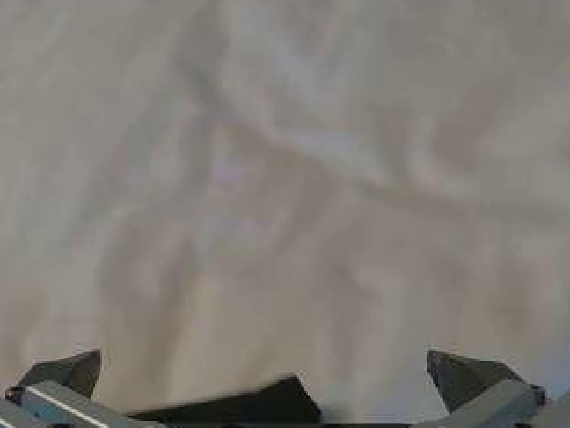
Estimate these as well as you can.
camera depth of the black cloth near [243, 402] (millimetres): 243
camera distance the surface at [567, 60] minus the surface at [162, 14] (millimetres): -200
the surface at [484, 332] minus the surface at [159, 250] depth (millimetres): -116
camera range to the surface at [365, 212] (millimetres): 324
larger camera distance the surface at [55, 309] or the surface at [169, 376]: surface at [55, 309]
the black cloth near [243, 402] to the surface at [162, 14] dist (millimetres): 382
